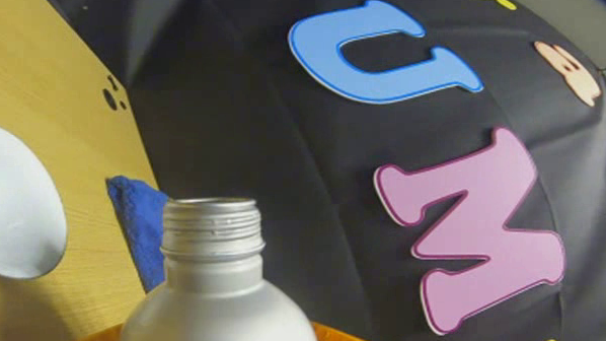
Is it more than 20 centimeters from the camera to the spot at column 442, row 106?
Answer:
Yes.
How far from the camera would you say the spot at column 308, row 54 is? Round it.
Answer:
Roughly 66 centimeters.
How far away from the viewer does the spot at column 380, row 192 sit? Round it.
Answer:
The depth is 54 centimeters.
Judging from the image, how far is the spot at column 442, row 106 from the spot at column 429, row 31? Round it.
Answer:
It comes to 24 centimeters.
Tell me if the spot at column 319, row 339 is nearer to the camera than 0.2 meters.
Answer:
Yes.
